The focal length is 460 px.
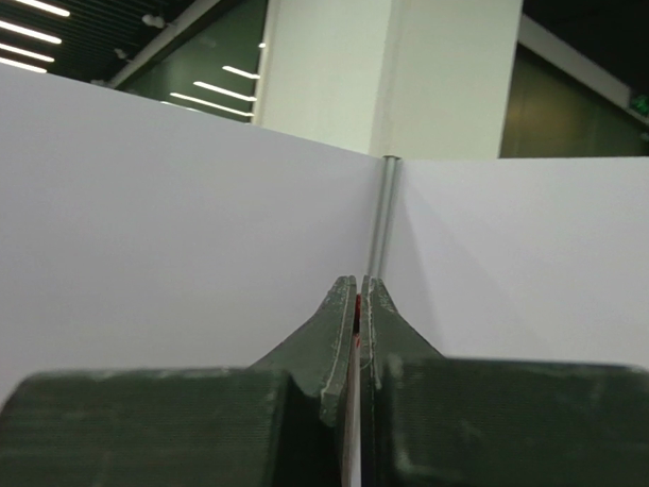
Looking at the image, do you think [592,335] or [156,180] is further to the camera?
[156,180]

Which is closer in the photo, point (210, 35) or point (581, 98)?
point (581, 98)

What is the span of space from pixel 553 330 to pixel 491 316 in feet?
0.383

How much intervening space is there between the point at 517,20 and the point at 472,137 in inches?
18.53

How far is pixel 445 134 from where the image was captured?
148.1 cm

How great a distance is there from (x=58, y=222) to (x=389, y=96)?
95.4 centimetres

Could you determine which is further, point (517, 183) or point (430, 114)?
point (430, 114)

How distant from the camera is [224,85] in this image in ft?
9.275

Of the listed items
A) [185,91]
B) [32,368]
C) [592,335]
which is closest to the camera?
[592,335]

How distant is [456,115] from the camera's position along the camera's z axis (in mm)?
1490

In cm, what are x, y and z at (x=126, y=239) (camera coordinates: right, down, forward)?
(-31.9, -0.7, 76.5)

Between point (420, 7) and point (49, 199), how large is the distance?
114.9cm

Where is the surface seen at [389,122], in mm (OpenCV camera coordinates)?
(197, -362, 1355)

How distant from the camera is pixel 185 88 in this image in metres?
3.238

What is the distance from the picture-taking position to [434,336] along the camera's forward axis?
2.890 feet

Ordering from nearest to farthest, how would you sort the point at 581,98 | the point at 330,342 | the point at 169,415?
the point at 169,415, the point at 330,342, the point at 581,98

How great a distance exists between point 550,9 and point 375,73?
1.561 metres

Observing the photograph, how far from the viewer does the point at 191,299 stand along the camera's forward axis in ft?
2.725

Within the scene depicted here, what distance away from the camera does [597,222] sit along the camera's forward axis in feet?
2.053

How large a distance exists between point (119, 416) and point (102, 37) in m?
3.971

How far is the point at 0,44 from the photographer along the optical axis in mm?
3313

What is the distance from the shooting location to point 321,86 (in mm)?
1555

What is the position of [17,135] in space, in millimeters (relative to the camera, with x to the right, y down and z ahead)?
(-437, -155, 678)
